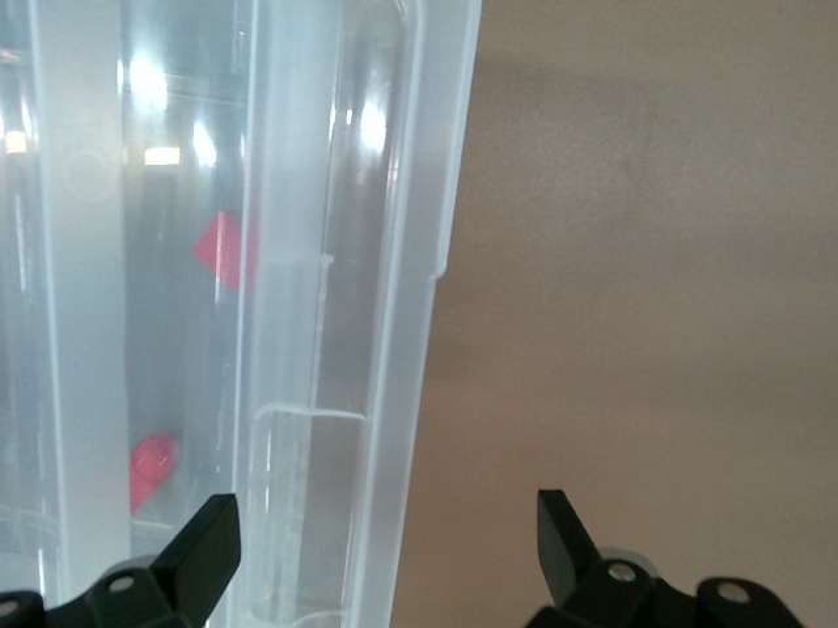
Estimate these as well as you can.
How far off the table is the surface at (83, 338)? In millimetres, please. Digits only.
139
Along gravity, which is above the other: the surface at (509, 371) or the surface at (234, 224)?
surface at (234, 224)
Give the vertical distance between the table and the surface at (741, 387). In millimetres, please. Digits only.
0
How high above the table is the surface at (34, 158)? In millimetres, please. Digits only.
132
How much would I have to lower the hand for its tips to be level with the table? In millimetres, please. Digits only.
184
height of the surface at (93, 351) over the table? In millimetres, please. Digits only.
137
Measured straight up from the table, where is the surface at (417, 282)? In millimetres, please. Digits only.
185
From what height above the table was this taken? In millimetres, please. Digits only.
328
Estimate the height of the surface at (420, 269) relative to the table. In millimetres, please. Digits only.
185
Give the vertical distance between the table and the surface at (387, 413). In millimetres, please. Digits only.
184
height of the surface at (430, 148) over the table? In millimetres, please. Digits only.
185
